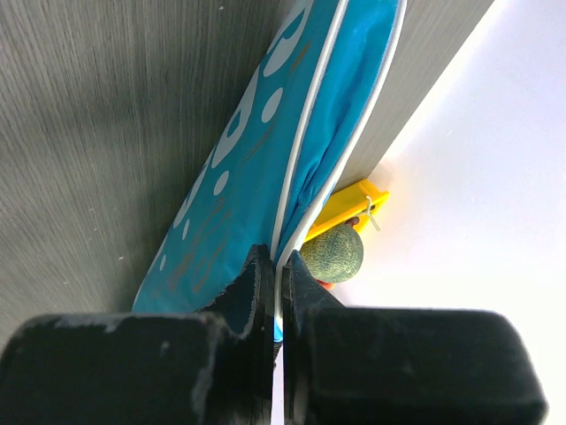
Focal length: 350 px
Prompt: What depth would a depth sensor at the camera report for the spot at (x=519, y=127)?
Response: Depth: 508mm.

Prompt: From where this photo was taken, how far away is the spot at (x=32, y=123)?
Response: I'd estimate 222mm.

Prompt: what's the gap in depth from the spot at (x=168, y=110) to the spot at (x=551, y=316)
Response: 298mm behind.

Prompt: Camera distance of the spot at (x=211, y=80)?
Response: The depth is 282mm.

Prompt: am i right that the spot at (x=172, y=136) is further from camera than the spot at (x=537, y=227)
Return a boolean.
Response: False

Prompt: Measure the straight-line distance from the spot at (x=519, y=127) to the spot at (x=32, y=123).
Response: Just about 590mm.

